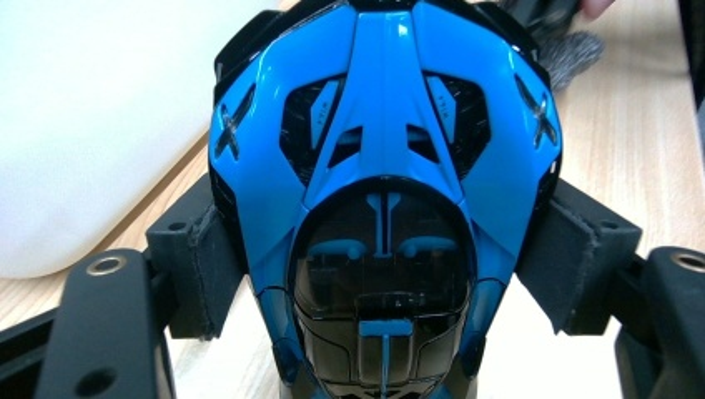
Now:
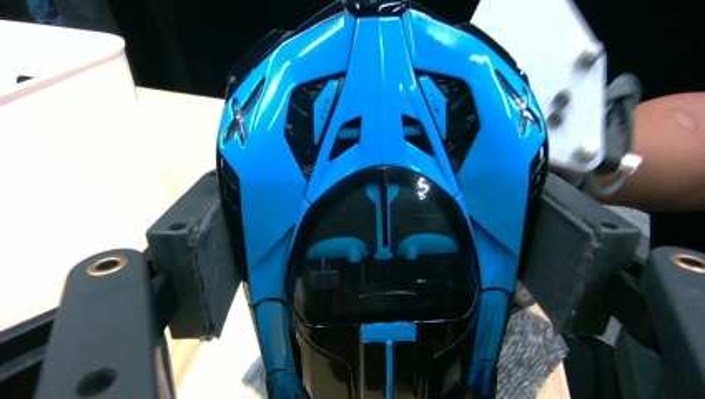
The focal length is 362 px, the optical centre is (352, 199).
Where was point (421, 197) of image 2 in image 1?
moved
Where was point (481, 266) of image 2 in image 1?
moved
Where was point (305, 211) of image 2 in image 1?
moved
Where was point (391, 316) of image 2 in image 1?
moved
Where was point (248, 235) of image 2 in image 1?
moved
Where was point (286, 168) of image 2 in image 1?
moved
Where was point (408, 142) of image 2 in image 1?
moved
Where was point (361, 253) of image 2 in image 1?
moved
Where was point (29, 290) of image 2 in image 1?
[180, 80]
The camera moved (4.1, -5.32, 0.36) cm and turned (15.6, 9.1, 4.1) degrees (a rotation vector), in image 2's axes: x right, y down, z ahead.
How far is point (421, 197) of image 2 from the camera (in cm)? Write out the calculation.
Match in image 1: it moved, so can't triangulate
Depth ≈ 7.4 cm
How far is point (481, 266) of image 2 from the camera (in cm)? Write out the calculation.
Match in image 1: it moved, so can't triangulate
Depth ≈ 8.2 cm
